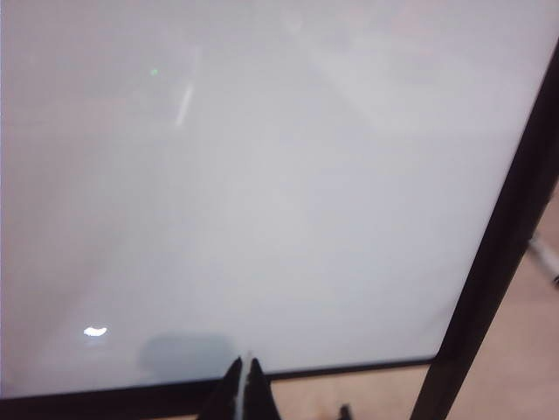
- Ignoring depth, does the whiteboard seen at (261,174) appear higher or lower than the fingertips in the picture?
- Higher.
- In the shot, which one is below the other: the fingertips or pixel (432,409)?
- Pixel (432,409).
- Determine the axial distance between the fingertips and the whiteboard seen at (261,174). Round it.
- Approx. 0.21 m.
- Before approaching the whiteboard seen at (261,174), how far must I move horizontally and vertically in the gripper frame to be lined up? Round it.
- Left by 0.01 m; down by 0.05 m.
